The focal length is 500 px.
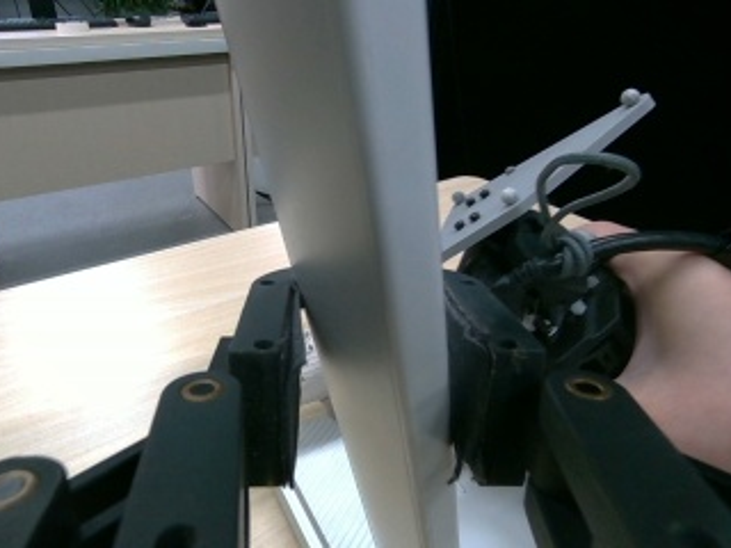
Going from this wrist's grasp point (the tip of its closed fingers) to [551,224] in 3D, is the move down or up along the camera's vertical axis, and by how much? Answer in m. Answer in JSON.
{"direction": "up", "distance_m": 0.024}

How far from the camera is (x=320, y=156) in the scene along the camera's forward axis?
69mm

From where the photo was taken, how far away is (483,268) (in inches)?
7.59

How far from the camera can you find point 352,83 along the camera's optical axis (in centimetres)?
5.5

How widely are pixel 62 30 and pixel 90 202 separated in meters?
0.972

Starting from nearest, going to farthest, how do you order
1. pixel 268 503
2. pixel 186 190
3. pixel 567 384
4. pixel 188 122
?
1. pixel 567 384
2. pixel 268 503
3. pixel 188 122
4. pixel 186 190

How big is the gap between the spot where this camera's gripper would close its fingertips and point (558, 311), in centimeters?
10.1

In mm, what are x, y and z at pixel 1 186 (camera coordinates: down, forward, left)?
(-251, 1320, 1037)

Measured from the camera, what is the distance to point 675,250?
0.178 metres

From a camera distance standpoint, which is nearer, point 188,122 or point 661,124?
point 661,124

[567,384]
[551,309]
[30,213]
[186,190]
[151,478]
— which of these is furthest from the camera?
[186,190]

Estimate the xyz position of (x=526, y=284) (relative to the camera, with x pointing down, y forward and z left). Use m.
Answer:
(0.004, 0.180, -0.056)

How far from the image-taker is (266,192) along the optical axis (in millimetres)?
2251

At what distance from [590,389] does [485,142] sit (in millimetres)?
1503

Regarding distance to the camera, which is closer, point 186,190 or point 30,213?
point 30,213

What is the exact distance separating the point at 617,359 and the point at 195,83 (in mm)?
1580

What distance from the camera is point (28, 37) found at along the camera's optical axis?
4.083ft

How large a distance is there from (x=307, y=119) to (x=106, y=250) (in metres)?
1.984

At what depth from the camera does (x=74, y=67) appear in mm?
1290

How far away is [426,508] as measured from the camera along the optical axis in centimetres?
9.0

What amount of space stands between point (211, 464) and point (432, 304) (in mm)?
36

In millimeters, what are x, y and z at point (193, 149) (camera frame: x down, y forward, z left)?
(-414, 1603, 573)

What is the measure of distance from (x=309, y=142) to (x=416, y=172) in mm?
18

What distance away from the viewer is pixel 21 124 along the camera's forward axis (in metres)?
1.278

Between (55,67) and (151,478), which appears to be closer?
(151,478)

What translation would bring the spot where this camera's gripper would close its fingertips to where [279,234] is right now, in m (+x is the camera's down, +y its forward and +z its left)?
(-0.051, 0.420, 0.093)

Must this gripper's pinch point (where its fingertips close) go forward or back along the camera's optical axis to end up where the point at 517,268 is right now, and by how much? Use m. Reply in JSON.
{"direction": "forward", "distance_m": 0.069}
